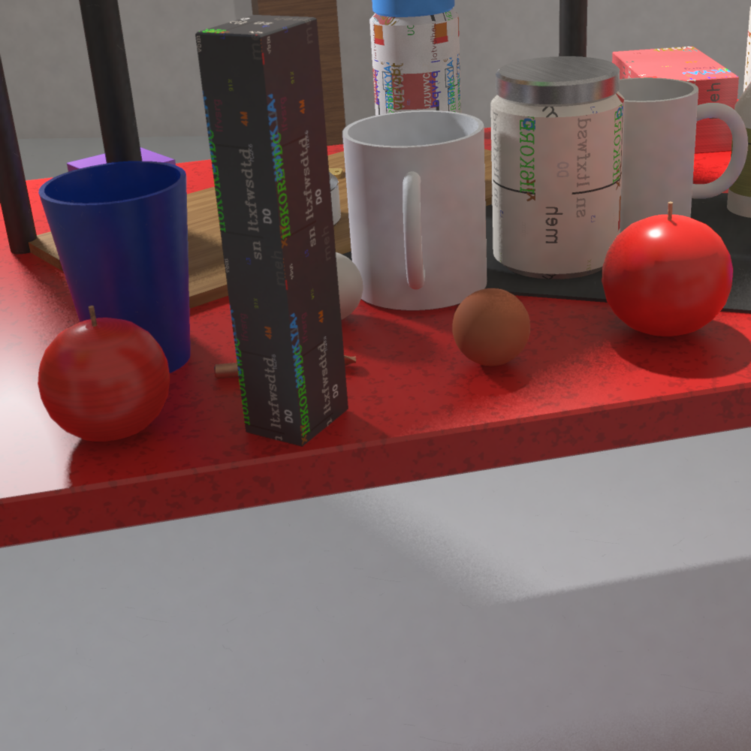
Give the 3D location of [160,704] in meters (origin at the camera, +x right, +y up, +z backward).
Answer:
(-0.261, -0.399, -1.408)

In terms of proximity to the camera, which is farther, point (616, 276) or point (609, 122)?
point (609, 122)

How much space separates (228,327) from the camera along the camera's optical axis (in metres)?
0.72

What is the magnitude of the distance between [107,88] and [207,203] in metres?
0.26

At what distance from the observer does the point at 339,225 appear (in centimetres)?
85.1

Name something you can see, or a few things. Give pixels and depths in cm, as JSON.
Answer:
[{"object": "box", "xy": [275, 221], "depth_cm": 52.6}, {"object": "ball", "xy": [491, 327], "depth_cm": 62.1}]

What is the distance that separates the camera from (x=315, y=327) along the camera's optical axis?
1.862ft

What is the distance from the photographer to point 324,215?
55.7 cm

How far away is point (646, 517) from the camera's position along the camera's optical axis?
1.70 meters

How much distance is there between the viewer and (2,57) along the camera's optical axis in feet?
12.58

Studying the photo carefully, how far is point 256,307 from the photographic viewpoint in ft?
1.82

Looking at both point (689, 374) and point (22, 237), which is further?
point (22, 237)

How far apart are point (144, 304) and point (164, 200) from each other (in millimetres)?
59

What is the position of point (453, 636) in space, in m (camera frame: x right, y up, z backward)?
(0.100, -0.334, -1.489)

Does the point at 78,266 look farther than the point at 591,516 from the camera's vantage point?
No

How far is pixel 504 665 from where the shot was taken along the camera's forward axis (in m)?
1.44

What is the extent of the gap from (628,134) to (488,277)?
134 mm

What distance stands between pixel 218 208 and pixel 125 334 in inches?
3.31
